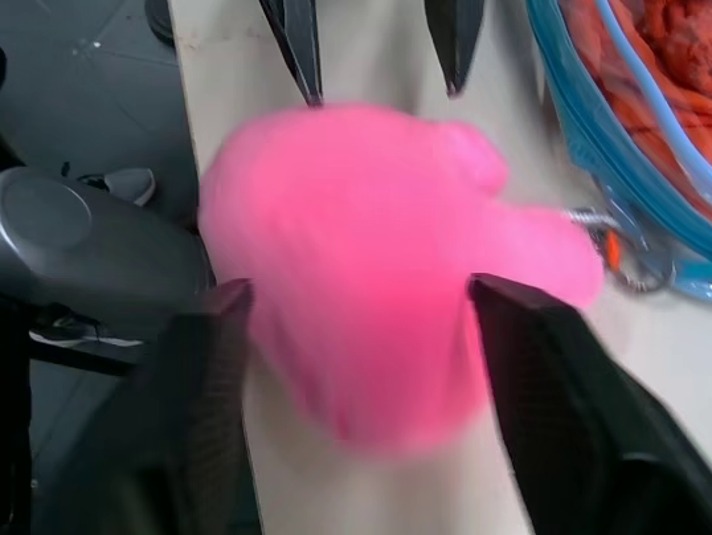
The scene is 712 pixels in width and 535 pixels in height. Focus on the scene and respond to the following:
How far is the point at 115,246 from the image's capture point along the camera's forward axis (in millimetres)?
357

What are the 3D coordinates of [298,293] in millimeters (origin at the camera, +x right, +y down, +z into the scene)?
(-12, 5, 104)

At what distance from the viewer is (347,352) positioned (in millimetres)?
103

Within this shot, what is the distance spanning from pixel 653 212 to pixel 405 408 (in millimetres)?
109

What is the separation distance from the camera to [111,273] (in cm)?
35.3

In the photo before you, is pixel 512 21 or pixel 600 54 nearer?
pixel 600 54

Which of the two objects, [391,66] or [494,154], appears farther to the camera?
[391,66]

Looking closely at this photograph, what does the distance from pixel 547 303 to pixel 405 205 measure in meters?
0.042

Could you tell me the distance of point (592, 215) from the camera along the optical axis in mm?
182

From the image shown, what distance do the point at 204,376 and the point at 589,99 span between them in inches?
5.80

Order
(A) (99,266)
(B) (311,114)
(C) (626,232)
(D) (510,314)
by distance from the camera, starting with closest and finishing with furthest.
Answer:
1. (D) (510,314)
2. (B) (311,114)
3. (C) (626,232)
4. (A) (99,266)

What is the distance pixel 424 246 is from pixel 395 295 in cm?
1.3

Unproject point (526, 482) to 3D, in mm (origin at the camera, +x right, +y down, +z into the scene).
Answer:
(25, 32, 79)

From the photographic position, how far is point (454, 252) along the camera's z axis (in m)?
0.109

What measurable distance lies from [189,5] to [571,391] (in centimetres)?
22.1

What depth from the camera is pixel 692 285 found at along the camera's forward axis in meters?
0.165

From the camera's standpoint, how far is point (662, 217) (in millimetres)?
161

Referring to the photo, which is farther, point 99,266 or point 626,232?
point 99,266

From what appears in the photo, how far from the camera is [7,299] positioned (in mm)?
315

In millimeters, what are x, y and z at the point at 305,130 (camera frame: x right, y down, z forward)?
(-12, -33, 123)

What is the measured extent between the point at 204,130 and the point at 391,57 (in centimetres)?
8.1

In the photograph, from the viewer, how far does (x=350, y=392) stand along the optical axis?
10.5 cm

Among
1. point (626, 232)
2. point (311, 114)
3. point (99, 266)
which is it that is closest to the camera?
point (311, 114)
